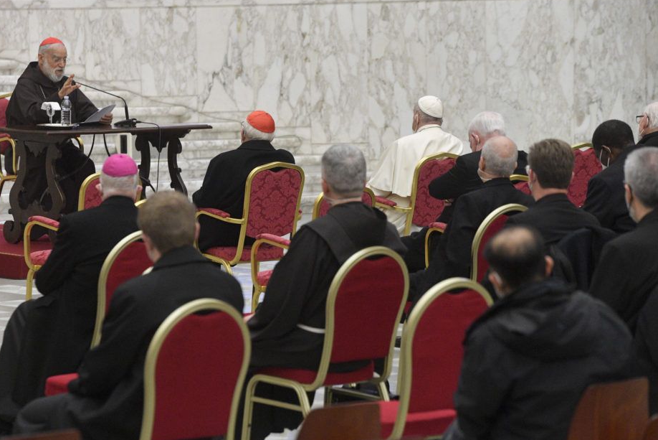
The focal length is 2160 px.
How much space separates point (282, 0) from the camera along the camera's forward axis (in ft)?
71.1

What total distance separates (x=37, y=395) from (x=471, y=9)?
14.3m

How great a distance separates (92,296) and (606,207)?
2.51 metres

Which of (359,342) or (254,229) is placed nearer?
(359,342)

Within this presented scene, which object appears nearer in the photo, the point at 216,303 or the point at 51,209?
the point at 216,303

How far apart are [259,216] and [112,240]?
3.93 meters

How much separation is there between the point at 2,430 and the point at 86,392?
95.4 inches

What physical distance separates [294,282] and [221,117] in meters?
15.2

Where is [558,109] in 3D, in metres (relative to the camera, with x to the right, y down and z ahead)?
(2.36, -1.13, 22.14)

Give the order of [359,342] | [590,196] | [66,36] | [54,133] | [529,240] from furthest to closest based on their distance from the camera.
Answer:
1. [66,36]
2. [54,133]
3. [590,196]
4. [359,342]
5. [529,240]

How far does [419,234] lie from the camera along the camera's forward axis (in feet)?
35.4

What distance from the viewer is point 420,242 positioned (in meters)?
10.7

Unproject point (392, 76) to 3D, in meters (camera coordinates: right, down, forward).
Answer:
(0.65, -1.47, 22.05)

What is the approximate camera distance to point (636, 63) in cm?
2247

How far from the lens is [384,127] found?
2219 centimetres

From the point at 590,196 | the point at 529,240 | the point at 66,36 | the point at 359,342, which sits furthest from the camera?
the point at 66,36

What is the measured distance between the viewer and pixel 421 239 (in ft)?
35.1

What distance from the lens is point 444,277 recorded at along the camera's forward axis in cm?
883

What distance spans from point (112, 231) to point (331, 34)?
14.4 metres

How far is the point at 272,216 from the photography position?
11.6m

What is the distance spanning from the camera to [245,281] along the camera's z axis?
14.3 m

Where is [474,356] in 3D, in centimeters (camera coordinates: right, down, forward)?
(32, 30, 469)

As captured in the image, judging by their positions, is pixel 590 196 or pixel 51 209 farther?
pixel 51 209
